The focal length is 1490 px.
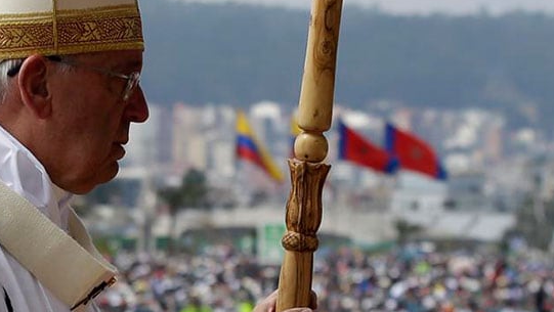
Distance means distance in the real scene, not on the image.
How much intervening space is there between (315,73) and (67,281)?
0.50m

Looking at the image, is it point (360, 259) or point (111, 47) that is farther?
point (360, 259)

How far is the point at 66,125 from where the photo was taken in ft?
6.77

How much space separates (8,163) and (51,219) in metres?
0.12

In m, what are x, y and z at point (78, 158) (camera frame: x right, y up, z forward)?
(-0.28, 0.00, 2.08)

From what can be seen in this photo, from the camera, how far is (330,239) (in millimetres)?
71510

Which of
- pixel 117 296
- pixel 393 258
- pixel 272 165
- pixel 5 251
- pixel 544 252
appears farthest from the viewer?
pixel 544 252

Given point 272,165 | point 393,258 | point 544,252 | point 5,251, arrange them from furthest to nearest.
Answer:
point 544,252 > point 393,258 > point 272,165 > point 5,251

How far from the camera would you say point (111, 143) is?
213 centimetres

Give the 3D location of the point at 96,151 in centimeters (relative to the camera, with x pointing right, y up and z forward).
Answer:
(-25, 1, 210)

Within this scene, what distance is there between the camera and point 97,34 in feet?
7.10

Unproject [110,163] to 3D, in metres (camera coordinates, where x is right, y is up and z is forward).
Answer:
(-0.24, -0.01, 2.15)

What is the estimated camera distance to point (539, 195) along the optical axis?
7932cm

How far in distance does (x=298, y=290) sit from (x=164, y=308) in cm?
1673

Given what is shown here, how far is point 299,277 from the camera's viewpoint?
7.46ft

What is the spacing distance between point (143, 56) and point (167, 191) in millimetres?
70449

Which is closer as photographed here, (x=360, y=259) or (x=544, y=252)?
(x=360, y=259)

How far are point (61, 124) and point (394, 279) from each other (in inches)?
1023

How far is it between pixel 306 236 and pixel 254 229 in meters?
67.7

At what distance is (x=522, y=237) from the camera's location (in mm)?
78231

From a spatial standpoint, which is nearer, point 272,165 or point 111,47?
point 111,47

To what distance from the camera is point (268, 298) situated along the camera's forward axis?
94.2 inches

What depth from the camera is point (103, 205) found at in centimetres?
7072
